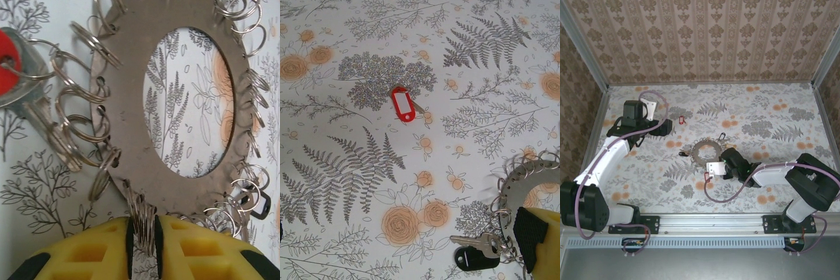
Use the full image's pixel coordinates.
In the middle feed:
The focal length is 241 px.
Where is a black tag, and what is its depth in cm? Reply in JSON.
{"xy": [477, 254], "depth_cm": 25.1}
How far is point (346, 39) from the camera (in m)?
0.34
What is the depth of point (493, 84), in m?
0.33
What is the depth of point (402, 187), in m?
0.27
